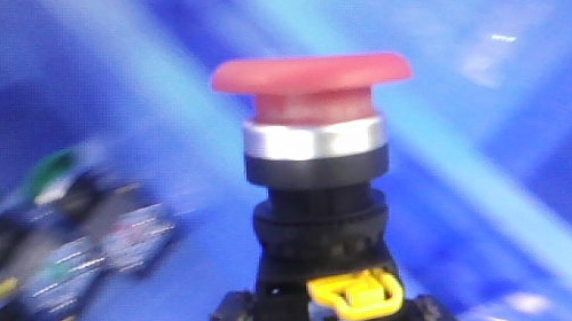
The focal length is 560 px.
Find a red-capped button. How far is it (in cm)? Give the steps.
Position in the image: (306, 89)
Edges: (310, 57), (314, 124)
Span in the image = √((314 - 310)² + (124 - 57)²) = 67 px
Actual span ≈ 1.2 cm
Distance = focal length × actual span / span in the image = 560 × 1.2 / 67 = 10.0 cm
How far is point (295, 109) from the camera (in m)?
0.105
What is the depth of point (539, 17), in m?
0.449
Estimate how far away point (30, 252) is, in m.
0.289
